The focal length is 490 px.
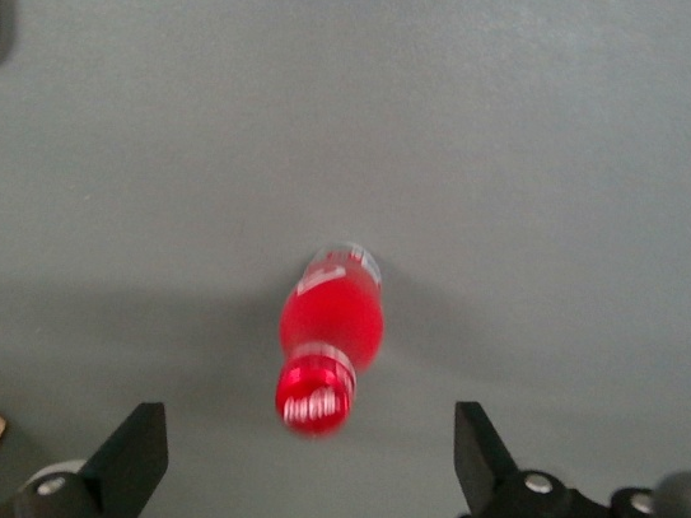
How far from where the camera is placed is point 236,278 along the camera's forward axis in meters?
0.354

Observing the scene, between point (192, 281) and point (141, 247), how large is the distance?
4.4 centimetres

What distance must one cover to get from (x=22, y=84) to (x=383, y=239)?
0.276 metres

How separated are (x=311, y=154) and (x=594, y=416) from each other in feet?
0.919

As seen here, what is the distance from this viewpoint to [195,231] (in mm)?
349

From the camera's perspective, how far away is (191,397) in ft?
1.227

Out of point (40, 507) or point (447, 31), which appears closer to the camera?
point (40, 507)

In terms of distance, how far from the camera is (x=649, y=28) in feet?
1.021

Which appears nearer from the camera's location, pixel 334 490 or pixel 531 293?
pixel 531 293

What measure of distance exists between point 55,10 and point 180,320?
0.758 feet

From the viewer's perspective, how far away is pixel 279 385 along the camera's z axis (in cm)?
17.5

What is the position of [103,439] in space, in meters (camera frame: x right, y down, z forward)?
(-0.191, 0.142, 0.384)

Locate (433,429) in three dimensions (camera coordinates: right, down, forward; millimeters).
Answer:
(65, 127, 371)

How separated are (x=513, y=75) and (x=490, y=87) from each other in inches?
0.64

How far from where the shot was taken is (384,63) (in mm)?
321

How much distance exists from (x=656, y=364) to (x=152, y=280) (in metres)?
0.369

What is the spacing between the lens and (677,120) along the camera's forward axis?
1.056ft

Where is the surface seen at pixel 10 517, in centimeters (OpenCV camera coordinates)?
(-6.4, 5.0, 9.4)

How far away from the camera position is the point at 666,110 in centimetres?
32.1

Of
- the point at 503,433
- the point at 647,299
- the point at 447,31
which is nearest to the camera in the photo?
the point at 447,31

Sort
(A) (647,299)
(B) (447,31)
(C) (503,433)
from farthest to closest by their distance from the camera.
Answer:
(C) (503,433) > (A) (647,299) > (B) (447,31)

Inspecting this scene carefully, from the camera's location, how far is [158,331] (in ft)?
1.197

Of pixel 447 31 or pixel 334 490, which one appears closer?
pixel 447 31
